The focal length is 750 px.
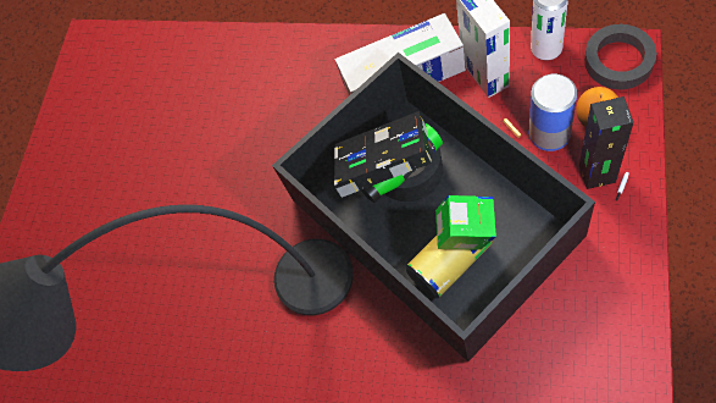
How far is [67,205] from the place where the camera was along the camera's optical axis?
1.279m

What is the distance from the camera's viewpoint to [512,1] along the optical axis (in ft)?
7.358

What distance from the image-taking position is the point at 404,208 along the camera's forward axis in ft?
3.821

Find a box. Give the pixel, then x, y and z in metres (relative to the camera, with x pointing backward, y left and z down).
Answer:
(484, 39), at (-1.095, -0.187, -0.237)

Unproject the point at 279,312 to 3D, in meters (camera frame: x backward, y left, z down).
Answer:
(-1.131, 0.115, 0.165)

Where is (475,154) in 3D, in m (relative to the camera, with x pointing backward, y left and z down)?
(-1.183, -0.187, -0.075)

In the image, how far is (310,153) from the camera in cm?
113.9

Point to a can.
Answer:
[548, 21]

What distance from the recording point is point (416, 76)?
3.739ft

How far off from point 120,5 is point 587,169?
1.875m

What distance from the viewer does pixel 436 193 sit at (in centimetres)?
116.6

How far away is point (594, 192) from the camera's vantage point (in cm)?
112.2

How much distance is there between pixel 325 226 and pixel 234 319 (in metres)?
0.193

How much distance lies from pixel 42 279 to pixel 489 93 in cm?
72.2

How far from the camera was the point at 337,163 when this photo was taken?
1.098 meters
